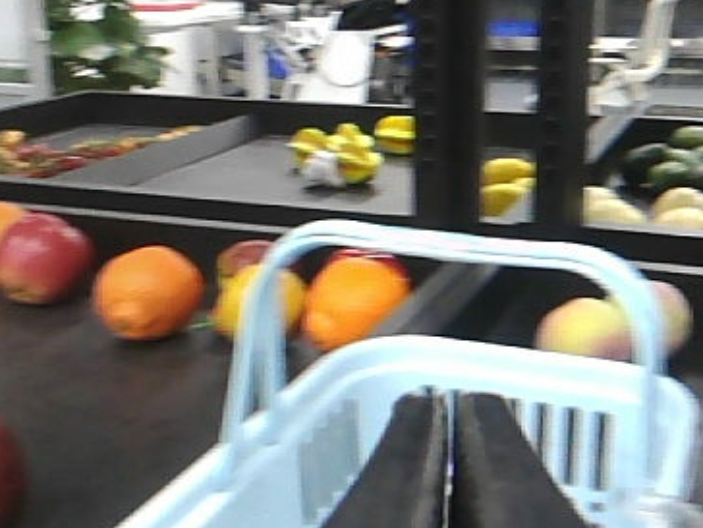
Prompt: In this picture, how far from the camera is the spot at pixel (x=114, y=202)? Answer in meters. Round it.
Response: 1.3

Prompt: how far away is the spot at pixel (x=105, y=213) from the camera in this shot
Answer in meters. Round it.
Response: 1.2

Prompt: Estimate the true distance between the spot at pixel (x=313, y=227) and the spot at pixel (x=114, y=202). Answer in meters. Round it.
Response: 0.9

Prompt: Give me the difference in range between the spot at pixel (x=607, y=153) and the spot at pixel (x=313, y=227), the first being farther. Answer in meters. Round it.
Response: 1.0

Prompt: Estimate how far from the lens the spot at pixel (x=97, y=62) is. Answer in meters. Round it.
Response: 2.9

Prompt: The spot at pixel (x=97, y=207) or the spot at pixel (x=580, y=130): which one is farther away from the camera?
Response: spot at pixel (x=97, y=207)

